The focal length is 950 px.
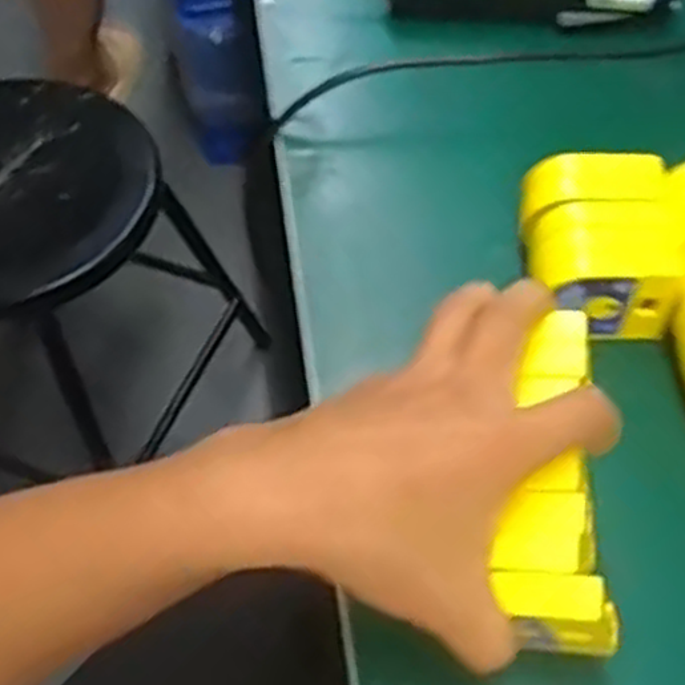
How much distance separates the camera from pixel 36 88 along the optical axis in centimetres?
101.3

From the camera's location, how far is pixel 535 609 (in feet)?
1.181

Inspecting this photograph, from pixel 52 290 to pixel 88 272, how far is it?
3.8 cm

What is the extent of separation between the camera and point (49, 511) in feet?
1.143

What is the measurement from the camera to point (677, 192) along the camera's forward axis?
497mm

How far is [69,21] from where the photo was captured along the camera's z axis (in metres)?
1.376

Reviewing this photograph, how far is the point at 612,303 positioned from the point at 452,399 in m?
0.152

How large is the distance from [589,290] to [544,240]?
0.044 meters

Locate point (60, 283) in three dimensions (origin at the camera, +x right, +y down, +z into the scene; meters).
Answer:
(-0.257, -0.054, 0.889)

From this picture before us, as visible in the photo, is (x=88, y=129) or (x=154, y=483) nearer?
(x=154, y=483)

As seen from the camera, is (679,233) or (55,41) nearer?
(679,233)

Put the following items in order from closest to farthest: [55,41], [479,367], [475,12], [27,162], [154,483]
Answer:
[154,483] < [479,367] < [475,12] < [27,162] < [55,41]

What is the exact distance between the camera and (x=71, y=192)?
3.127 ft

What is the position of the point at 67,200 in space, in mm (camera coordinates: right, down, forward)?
(-269, -141, 950)

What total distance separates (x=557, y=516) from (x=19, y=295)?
2.149 ft

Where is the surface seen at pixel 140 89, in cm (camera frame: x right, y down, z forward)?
(-34.8, -43.7, 164.9)

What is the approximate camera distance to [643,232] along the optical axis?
1.592 ft

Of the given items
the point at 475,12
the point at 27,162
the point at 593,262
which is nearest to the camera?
the point at 593,262

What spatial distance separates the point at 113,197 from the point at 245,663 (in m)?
0.453

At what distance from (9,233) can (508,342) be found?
672 mm

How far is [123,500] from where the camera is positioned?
0.345 metres

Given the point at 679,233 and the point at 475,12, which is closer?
the point at 679,233

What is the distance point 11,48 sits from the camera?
137.4 centimetres
